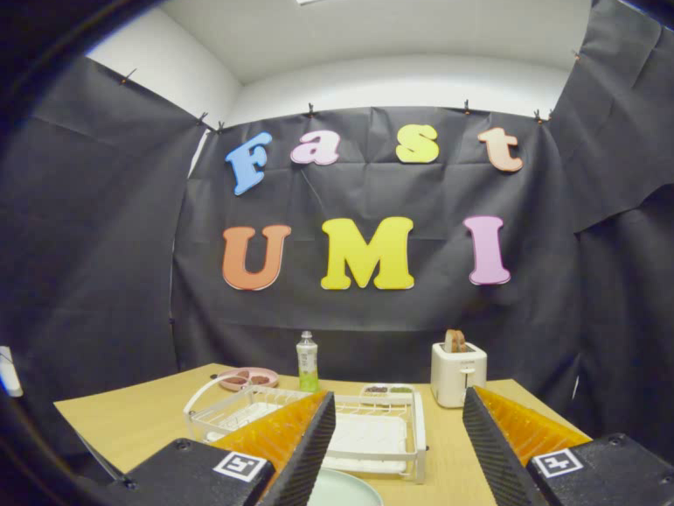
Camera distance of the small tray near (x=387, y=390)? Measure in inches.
The camera is 28.9 inches from the small tray near (x=387, y=390).

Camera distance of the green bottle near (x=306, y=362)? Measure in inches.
The camera is 29.9 inches from the green bottle near (x=306, y=362).

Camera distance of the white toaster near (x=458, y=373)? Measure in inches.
The camera is 22.8 inches from the white toaster near (x=458, y=373).

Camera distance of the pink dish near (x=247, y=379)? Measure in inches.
The camera is 30.5 inches from the pink dish near (x=247, y=379).

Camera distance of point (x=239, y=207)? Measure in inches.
The camera is 49.7 inches from point (x=239, y=207).

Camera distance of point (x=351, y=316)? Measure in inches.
The camera is 40.9 inches from point (x=351, y=316).

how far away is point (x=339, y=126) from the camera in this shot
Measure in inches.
I'd estimate 51.1 inches.

